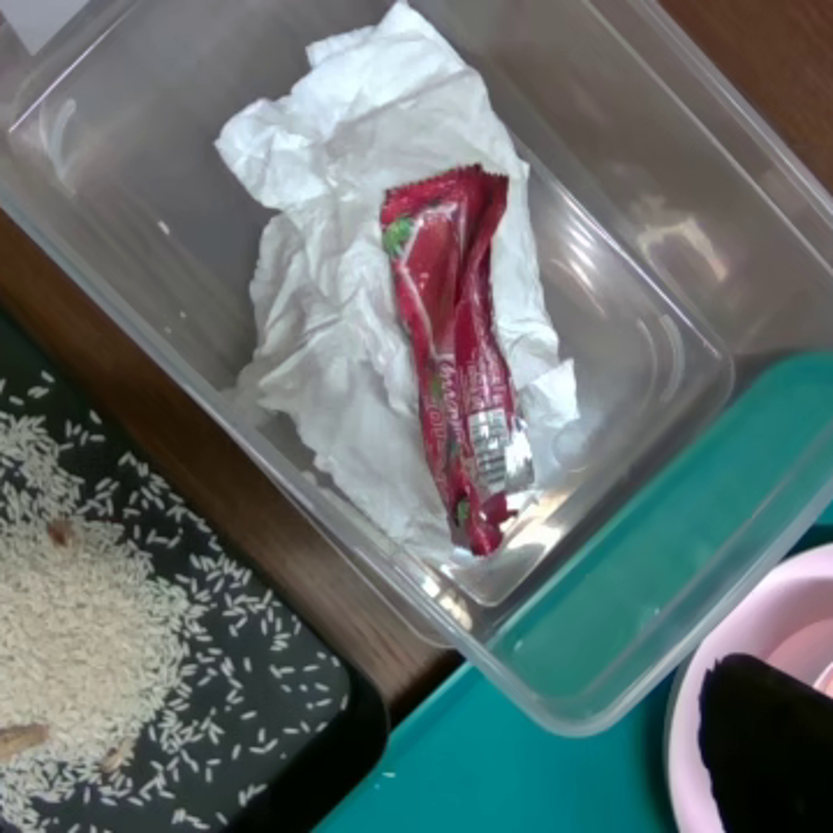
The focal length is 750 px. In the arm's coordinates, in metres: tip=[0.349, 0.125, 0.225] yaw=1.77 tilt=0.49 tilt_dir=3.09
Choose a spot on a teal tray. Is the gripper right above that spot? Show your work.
Teal tray: at (475, 773)
Spot straight below the gripper: (276, 505)
Gap right in the picture ≈ 0.088 m
Gap up in the picture ≈ -0.119 m
Picture right, in the arm's axes = (cos(yaw), sin(yaw)) = (cos(1.77), sin(1.77)) = (-0.198, 0.980)
Picture up, in the arm's axes = (-sin(yaw), cos(yaw)) = (-0.980, -0.198)
Move = gap right × picture right + gap up × picture up = 0.088 × (-0.198, 0.980) + (-0.119) × (-0.980, -0.198) = (0.099, 0.110) m
Target = tip + move = (0.349, 0.125) + (0.099, 0.110) = (0.448, 0.235) m
Distance to move = √(0.099² + 0.110²) = 0.148 m
Lined up (within 0.02 m)? 0.148 ≥ 0.02, so no
